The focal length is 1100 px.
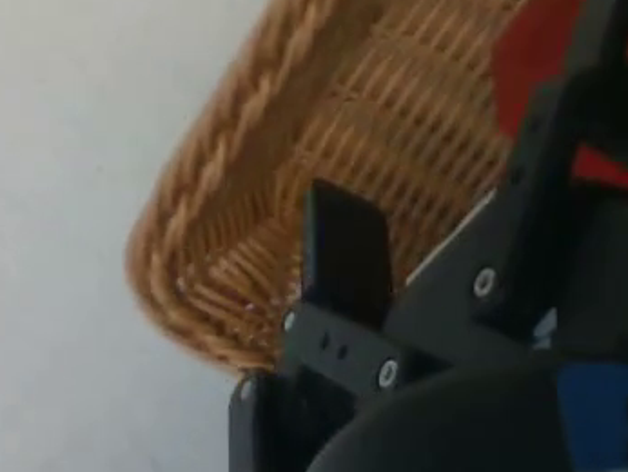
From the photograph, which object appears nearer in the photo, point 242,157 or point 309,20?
point 309,20

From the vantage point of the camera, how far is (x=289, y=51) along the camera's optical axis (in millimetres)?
287

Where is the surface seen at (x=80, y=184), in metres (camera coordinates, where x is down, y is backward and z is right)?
(-0.018, -0.390, -0.082)

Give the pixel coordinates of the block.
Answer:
(532, 57)

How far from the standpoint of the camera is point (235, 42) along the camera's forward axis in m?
0.353

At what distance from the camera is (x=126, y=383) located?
0.443 metres

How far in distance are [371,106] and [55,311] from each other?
6.16 inches

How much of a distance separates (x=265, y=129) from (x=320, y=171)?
0.161 feet

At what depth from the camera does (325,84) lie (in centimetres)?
33.8

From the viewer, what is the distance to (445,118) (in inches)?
13.67

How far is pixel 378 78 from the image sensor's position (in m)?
0.342

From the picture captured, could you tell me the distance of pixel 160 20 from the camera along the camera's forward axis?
0.351m

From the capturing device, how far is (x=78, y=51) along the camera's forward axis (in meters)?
0.360

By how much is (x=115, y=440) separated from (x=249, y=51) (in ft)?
0.753

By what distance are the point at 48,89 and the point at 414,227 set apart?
5.16 inches

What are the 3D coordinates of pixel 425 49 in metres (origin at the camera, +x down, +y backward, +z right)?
(-0.057, -0.334, 0.034)

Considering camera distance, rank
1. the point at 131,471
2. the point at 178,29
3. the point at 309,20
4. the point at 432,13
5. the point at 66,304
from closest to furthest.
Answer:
the point at 309,20 → the point at 432,13 → the point at 178,29 → the point at 66,304 → the point at 131,471

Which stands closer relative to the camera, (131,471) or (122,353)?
(122,353)
